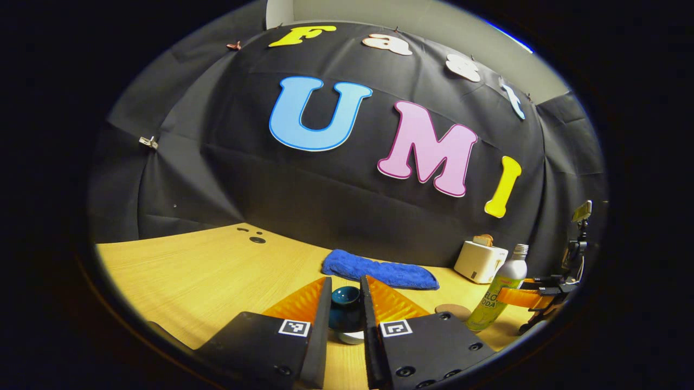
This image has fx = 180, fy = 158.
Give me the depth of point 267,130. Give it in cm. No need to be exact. 51 centimetres
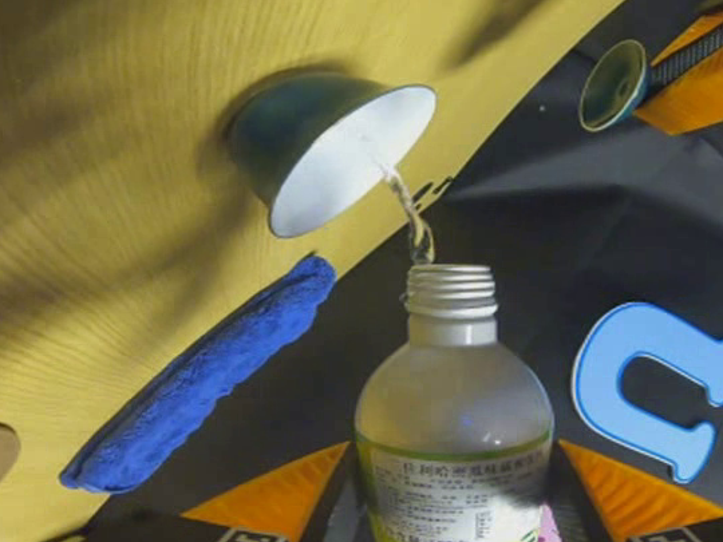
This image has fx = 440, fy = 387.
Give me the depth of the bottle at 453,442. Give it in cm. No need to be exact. 11 centimetres
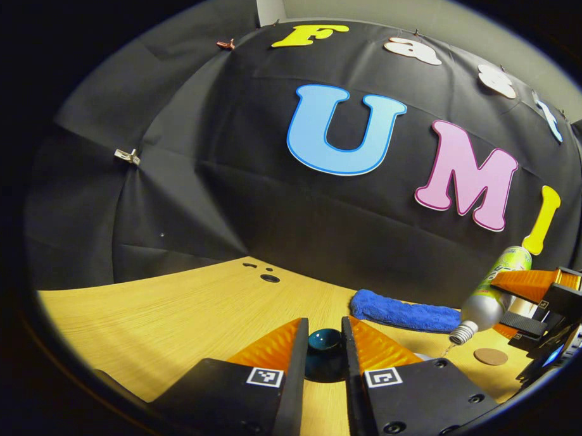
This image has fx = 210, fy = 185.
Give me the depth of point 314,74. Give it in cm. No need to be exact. 52 centimetres
